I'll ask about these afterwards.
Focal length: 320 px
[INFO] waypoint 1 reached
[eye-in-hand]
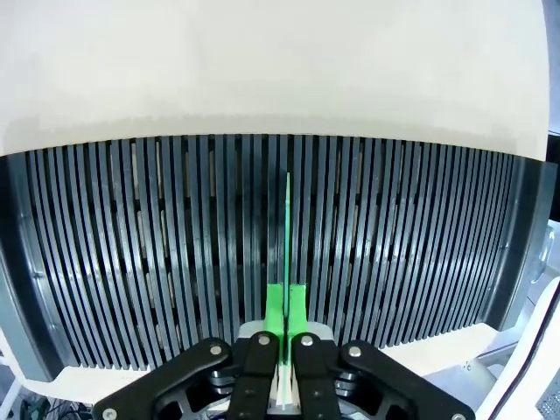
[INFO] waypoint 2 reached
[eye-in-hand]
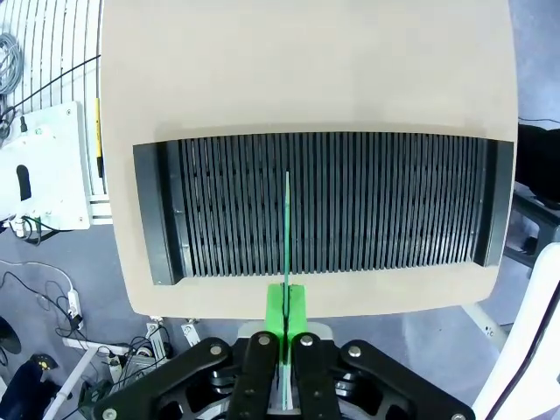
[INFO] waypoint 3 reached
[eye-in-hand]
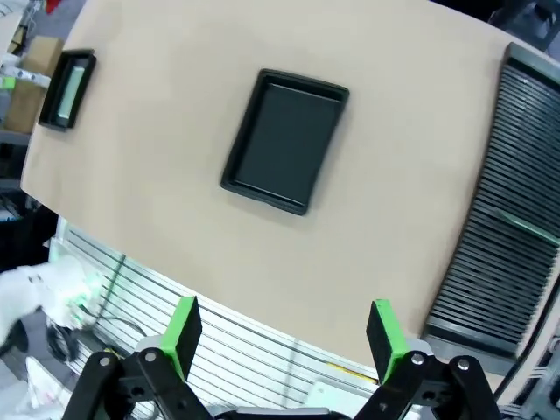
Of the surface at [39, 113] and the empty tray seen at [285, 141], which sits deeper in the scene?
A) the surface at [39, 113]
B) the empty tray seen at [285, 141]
A
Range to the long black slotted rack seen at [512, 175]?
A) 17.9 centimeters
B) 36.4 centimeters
B
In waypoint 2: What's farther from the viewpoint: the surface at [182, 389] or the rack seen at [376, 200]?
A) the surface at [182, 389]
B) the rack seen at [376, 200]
B
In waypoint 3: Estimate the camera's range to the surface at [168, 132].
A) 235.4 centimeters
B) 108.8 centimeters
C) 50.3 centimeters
C
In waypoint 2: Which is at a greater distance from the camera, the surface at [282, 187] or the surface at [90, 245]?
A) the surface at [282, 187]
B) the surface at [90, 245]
B
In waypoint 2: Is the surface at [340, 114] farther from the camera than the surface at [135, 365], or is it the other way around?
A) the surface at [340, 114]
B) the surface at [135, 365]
B
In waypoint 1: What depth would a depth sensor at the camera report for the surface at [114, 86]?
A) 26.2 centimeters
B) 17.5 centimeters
B
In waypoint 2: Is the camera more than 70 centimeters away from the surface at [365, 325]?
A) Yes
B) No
A
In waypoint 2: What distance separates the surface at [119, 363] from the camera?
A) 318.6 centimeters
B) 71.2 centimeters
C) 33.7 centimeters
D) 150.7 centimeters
D
